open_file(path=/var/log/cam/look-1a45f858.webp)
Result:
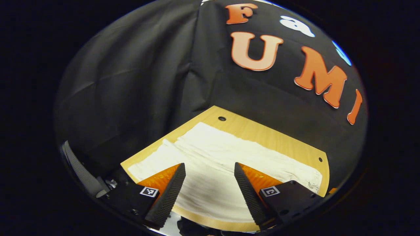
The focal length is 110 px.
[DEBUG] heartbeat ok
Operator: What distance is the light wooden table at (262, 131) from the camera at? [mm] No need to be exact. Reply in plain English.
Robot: The range from the camera to the light wooden table at (262, 131) is 668 mm.
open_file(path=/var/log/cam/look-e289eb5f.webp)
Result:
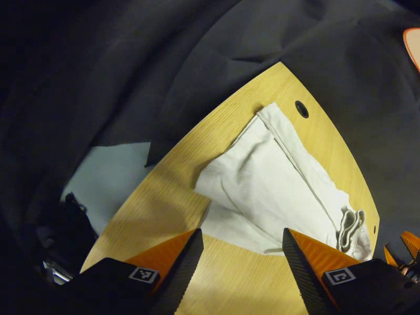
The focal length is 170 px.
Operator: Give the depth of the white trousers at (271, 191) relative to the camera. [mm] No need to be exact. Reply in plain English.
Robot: The camera sees the white trousers at (271, 191) at a depth of 291 mm.
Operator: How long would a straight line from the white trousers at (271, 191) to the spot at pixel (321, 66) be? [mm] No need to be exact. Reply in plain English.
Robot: Measured in 3D, the distance from the white trousers at (271, 191) to the spot at pixel (321, 66) is 489 mm.
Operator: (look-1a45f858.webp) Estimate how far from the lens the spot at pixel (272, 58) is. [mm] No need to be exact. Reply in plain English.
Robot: The distance from the camera to the spot at pixel (272, 58) comes out to 411 mm.
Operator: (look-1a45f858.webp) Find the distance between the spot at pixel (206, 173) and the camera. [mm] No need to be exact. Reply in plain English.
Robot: The distance from the camera to the spot at pixel (206, 173) is 362 mm.
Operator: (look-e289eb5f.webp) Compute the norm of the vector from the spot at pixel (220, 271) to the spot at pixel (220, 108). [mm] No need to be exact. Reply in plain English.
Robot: The real-world distance between the spot at pixel (220, 271) and the spot at pixel (220, 108) is approximately 316 mm.
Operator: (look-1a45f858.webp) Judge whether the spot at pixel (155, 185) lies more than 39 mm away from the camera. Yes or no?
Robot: yes
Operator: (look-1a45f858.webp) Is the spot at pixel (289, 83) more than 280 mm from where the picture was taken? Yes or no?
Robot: yes
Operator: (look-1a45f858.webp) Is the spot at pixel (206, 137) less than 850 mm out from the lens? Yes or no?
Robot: yes
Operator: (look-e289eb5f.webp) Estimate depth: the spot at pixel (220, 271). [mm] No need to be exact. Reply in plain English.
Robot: The estimated depth of the spot at pixel (220, 271) from the camera is 201 mm.
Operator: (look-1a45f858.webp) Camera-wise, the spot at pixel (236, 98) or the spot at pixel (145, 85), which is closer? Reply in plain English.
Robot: When the spot at pixel (236, 98) and the spot at pixel (145, 85) are compared by distance to the camera, the closer is the spot at pixel (145, 85).
